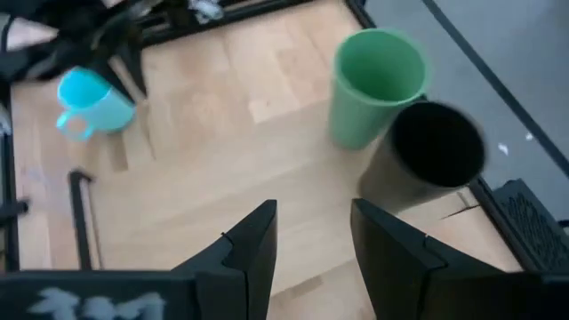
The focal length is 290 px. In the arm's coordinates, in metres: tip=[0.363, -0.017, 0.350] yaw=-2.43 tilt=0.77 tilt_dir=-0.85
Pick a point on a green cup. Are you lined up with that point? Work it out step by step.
Green cup: pixel (380, 65)
Where the gripper would land, going straight down: (297, 259)
Error right in the picture ≈ 0.085 m
Error up in the picture ≈ 0.181 m
Picture right, in the arm's axes = (cos(yaw), sin(yaw)) = (cos(-2.43), sin(-2.43)) = (-0.757, -0.653)
Picture up, in the arm's axes = (-sin(yaw), cos(yaw)) = (0.653, -0.757)
Move = error right · picture right + error up · picture up = 0.085 · (-0.757, -0.653) + 0.181 · (0.653, -0.757) = (0.054, -0.193) m
Target = tip + move = (0.363, -0.017) + (0.054, -0.193) = (0.417, -0.210) m
Length of the move = √(0.054² + (-0.193)²) = 0.200 m
Lined up (within 0.02 m)? 0.200 ≥ 0.02, so no
